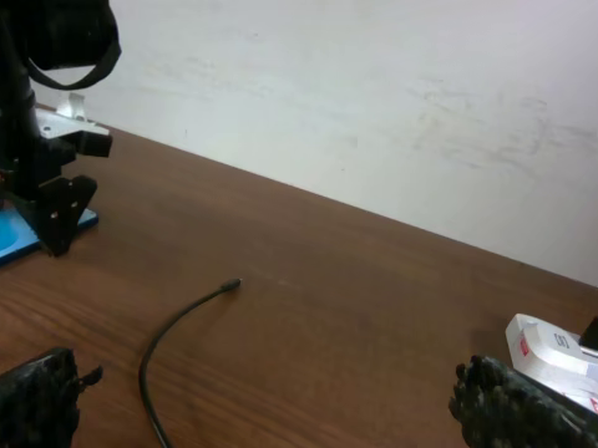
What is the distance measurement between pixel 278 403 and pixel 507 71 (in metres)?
0.478

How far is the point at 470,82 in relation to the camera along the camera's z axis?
0.531 m

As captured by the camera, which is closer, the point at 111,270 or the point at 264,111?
the point at 111,270

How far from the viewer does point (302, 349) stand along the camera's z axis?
344mm

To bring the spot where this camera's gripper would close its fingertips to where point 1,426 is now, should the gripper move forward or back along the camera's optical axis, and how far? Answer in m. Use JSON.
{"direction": "back", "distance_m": 0.028}

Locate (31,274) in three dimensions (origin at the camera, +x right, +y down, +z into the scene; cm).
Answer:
(-23.5, 4.4, 33.9)

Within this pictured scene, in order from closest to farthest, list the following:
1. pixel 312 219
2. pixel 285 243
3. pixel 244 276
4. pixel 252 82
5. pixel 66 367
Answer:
pixel 66 367
pixel 244 276
pixel 285 243
pixel 312 219
pixel 252 82

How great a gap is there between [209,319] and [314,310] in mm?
103

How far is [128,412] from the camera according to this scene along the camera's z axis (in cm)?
25.5

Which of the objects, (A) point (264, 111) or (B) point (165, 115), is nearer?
(A) point (264, 111)

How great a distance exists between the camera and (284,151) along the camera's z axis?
631 mm

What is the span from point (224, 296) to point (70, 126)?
0.218 m

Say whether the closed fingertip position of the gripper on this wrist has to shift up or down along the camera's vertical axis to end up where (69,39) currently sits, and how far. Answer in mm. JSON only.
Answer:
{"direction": "up", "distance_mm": 176}

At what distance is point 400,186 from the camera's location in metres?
0.607

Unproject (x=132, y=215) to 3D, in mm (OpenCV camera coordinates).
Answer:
(-194, -9, 460)

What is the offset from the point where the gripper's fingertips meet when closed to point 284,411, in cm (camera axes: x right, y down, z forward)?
(-0.4, 9.9, 19.3)

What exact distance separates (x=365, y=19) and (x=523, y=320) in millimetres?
406

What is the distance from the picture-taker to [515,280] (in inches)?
21.59

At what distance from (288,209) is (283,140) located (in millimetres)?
121

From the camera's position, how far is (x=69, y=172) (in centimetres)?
51.5

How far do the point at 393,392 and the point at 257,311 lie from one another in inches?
5.24

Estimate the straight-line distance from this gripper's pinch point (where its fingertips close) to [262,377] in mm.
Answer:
229

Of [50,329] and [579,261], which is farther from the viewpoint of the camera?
[579,261]

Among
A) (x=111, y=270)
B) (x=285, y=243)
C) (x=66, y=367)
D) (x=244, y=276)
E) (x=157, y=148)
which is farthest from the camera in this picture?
(x=157, y=148)

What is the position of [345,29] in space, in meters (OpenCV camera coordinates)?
(0.062, -0.260, 0.542)

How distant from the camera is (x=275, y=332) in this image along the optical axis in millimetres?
353

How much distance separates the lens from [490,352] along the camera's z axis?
40.4 cm
